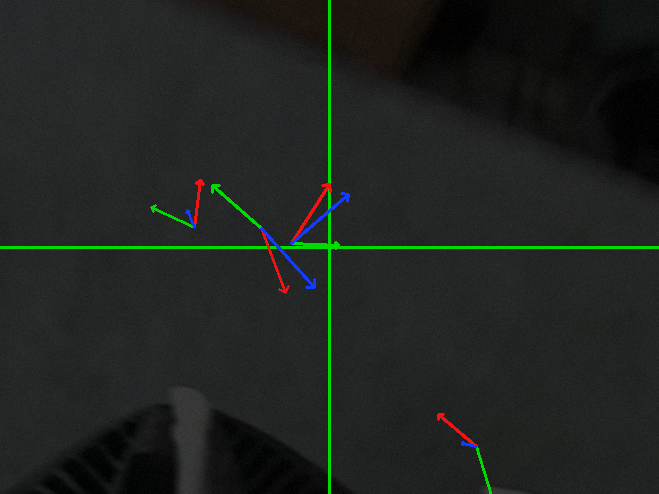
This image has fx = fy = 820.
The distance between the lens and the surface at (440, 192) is 362 mm.
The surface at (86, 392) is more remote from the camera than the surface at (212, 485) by 171 mm.
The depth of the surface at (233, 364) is 311 mm.
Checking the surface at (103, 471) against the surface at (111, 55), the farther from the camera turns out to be the surface at (111, 55).
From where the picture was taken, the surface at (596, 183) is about 387 mm away.
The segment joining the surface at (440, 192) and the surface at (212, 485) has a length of 256 mm.
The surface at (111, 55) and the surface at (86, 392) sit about 142 mm from each other.
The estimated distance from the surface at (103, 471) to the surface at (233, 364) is 203 mm.
